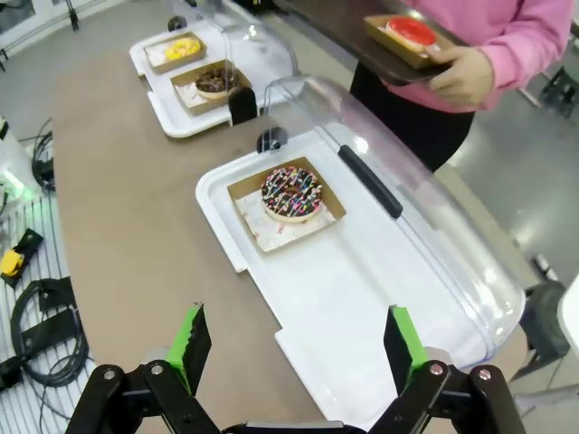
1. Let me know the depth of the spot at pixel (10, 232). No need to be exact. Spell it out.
Sixty-three centimetres
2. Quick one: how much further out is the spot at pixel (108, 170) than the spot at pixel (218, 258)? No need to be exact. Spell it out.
Eight centimetres
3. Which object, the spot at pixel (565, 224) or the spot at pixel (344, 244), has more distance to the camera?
The spot at pixel (565, 224)
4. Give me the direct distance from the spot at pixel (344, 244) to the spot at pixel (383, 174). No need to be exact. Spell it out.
Nineteen centimetres
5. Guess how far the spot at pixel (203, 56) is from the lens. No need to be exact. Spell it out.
Seventy-two centimetres
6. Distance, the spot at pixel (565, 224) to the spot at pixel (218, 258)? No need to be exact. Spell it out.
Two hundred twenty-six centimetres
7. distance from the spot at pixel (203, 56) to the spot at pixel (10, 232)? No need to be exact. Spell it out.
Sixty-eight centimetres
